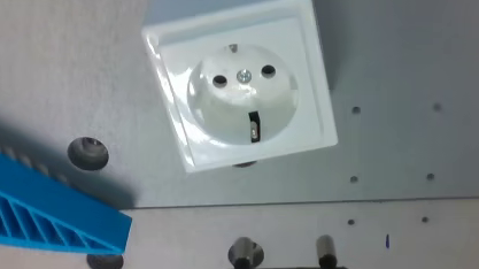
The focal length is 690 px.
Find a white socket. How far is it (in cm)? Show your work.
Location: (231, 38)
Edge pixels: (160, 82), (321, 51)
Size in pixels = √((321 − 160)² + (82 − 51)²) = 164 px
True size ≈ 5.7 cm
Distance from the camera = focal length × true size / size in pixels = 690 × 5.7 / 164 = 24.0 cm
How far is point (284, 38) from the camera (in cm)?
23.3
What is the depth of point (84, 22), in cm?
28.0
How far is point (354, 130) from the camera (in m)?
0.305
